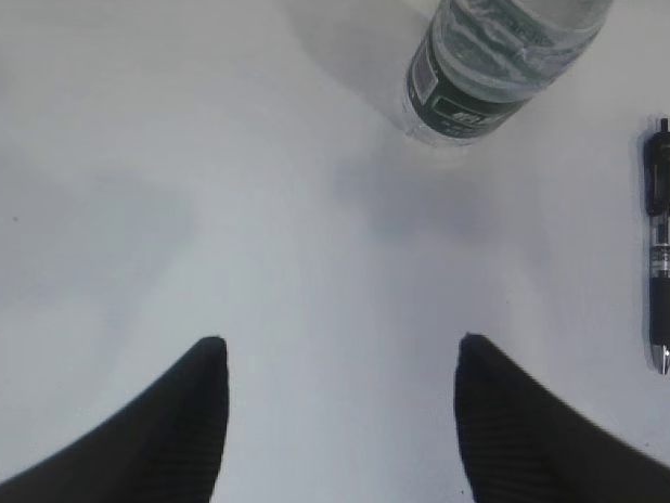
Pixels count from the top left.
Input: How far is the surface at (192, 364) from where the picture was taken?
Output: Approximately 103 millimeters
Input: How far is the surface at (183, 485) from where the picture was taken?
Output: Approximately 91 millimeters
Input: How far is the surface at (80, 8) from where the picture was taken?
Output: Approximately 284 millimeters
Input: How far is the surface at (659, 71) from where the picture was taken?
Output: Approximately 305 millimeters
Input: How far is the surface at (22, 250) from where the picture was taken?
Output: Approximately 274 millimeters
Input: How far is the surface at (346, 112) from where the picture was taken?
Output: Approximately 291 millimeters
